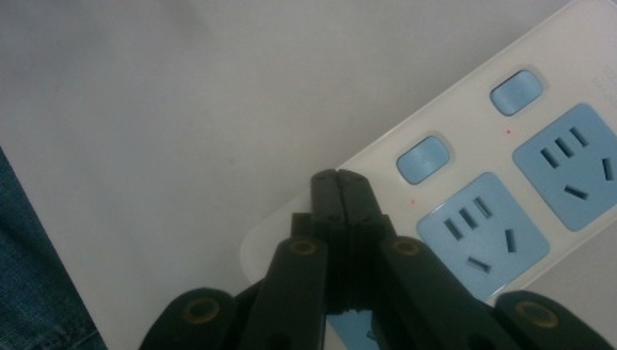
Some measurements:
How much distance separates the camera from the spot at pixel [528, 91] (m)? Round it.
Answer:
Roughly 0.11 meters from the viewpoint.
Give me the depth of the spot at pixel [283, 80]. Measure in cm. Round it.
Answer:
The depth is 15 centimeters.
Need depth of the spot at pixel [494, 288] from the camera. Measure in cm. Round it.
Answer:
The depth is 11 centimeters.
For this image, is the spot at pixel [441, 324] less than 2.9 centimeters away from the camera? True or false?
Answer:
False.
